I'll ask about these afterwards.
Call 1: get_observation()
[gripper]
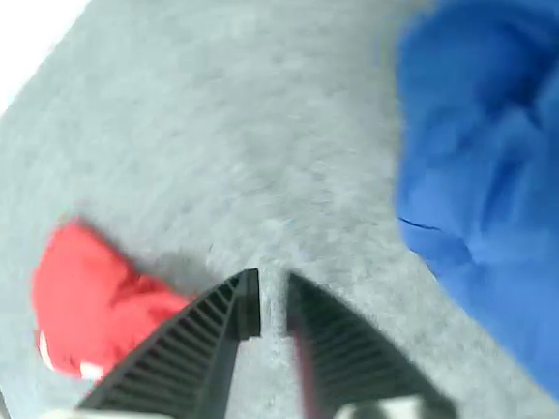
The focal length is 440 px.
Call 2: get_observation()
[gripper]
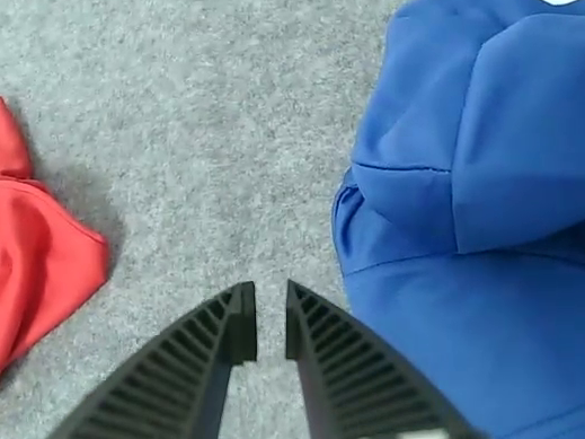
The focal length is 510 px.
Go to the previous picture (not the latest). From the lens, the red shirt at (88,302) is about 0.352m away.
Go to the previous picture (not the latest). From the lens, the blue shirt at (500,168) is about 0.196m away.
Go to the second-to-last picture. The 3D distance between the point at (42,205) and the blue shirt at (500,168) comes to 0.384m.
